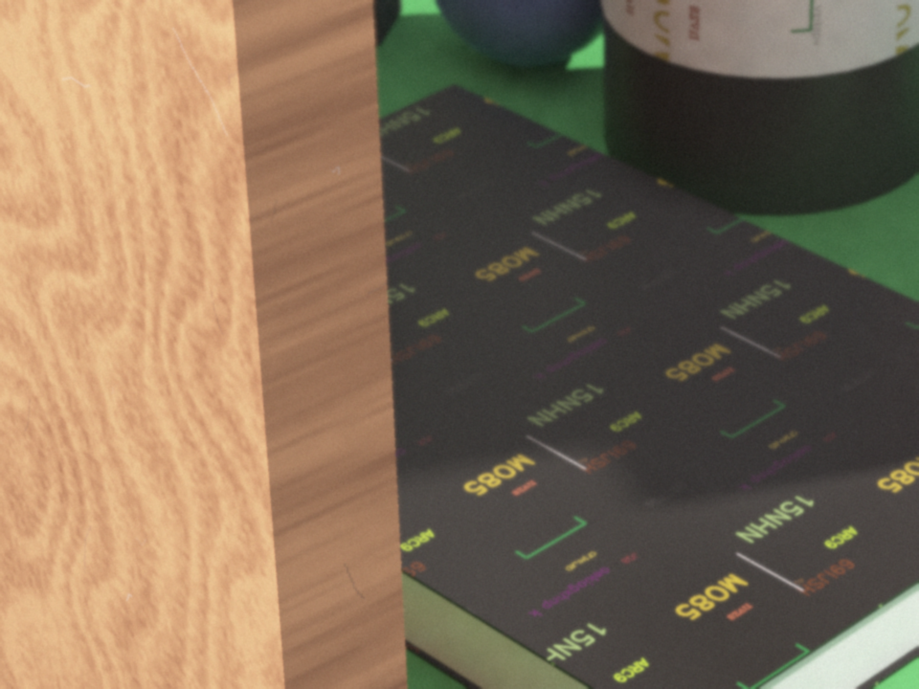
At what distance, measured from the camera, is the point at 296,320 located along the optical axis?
0.400 m

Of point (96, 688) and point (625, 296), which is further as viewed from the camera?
point (625, 296)

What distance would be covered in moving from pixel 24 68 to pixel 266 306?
54 millimetres

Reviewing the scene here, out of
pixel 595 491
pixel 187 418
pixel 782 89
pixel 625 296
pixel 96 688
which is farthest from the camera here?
pixel 782 89

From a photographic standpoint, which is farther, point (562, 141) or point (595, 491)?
point (562, 141)

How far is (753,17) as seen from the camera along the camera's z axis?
787 millimetres

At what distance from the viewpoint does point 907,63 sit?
809 mm

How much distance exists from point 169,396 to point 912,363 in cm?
32.7

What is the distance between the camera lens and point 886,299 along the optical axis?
0.742 meters

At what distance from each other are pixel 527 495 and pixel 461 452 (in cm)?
2.2

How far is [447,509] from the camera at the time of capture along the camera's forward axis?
0.676 m

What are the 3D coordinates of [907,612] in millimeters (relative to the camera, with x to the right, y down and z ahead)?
(92, 55, 656)

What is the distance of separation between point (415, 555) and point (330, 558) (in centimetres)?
24.1

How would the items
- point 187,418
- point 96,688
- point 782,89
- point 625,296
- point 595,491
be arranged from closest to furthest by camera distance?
point 187,418 < point 96,688 < point 595,491 < point 625,296 < point 782,89

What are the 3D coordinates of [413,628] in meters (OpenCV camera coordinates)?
(-0.010, 0.059, 0.667)

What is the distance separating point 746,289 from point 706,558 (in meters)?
0.107

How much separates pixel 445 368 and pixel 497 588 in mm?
84

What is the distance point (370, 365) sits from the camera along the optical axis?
16.21 inches

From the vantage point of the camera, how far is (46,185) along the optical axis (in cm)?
43.0

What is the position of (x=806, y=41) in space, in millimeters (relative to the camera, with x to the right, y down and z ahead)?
(86, -75, 790)

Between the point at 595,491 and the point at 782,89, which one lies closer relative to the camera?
the point at 595,491

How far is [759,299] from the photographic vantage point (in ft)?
2.439

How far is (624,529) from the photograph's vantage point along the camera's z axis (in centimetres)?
66.8
